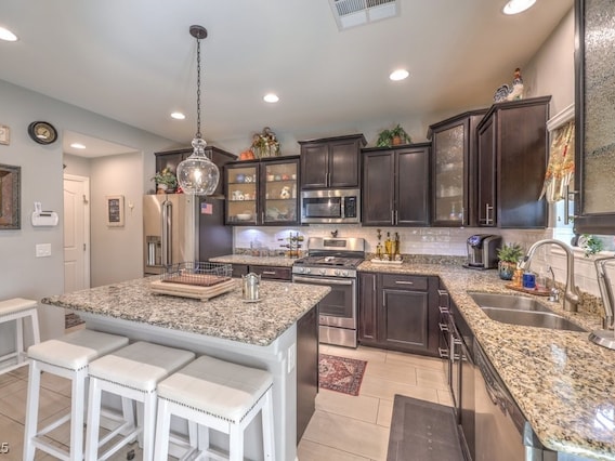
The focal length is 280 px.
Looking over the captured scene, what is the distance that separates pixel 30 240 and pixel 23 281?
0.42 m

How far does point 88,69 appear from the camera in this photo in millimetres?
2407

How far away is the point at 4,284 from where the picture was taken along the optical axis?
8.53ft

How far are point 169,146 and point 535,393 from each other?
5022 millimetres

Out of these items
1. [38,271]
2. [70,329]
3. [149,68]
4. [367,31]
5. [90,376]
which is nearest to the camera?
[90,376]

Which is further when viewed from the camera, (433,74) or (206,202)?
(206,202)

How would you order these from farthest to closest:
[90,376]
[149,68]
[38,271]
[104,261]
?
[104,261] → [38,271] → [149,68] → [90,376]

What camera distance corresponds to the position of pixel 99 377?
1366mm

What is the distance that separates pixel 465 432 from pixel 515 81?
2644 mm

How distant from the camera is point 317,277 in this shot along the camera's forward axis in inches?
132

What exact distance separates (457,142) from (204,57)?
2517mm

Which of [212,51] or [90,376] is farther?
[212,51]

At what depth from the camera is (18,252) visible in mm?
2704

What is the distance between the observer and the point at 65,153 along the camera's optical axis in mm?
4132

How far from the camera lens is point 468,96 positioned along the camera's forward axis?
3.17m

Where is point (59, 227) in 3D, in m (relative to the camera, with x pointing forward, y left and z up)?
(3.04, 2.80, 0.03)

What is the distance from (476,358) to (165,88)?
332 centimetres

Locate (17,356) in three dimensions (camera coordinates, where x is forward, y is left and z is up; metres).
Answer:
(2.58, 2.80, -1.22)

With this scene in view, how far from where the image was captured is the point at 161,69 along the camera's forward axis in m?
2.43

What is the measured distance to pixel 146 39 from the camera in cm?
202

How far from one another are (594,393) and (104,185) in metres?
5.47

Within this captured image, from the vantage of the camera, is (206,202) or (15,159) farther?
(206,202)

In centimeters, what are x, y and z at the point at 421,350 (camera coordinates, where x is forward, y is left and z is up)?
(305, -120, -126)
